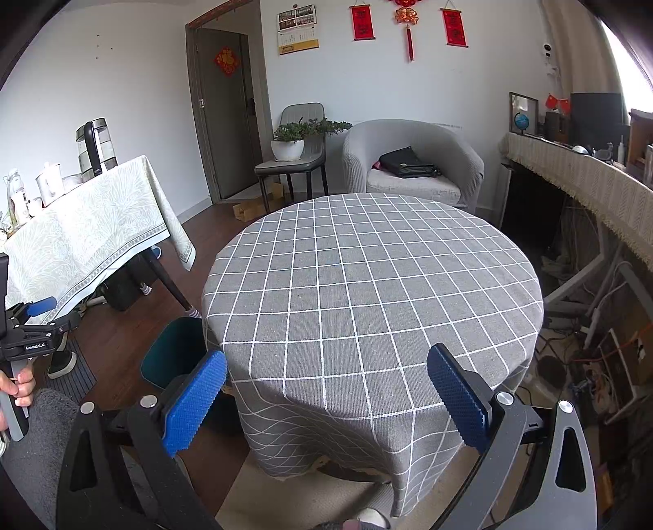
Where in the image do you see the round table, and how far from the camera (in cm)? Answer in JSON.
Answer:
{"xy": [367, 285], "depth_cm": 28.5}

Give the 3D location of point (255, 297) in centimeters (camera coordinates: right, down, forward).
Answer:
(-8.2, 2.6, 28.4)

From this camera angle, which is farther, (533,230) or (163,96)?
(163,96)

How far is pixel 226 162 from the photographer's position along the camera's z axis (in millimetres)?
2377

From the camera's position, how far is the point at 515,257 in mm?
302

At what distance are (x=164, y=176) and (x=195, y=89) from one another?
944 mm

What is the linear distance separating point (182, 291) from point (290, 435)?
1187 mm

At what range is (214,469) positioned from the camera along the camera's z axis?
1.620ft

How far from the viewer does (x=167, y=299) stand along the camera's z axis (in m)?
1.14

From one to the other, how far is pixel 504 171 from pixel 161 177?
2641 mm

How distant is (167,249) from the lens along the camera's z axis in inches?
64.89

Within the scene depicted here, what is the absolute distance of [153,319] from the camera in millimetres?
1015

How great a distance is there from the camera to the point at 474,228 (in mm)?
385

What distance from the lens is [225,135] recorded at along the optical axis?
2246mm

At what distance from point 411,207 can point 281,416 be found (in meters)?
0.43

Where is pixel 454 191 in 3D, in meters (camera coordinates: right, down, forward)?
(0.629, -0.407, 1.065)

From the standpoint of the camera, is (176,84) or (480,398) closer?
(480,398)

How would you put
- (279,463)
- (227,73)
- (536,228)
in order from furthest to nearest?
(227,73) → (536,228) → (279,463)
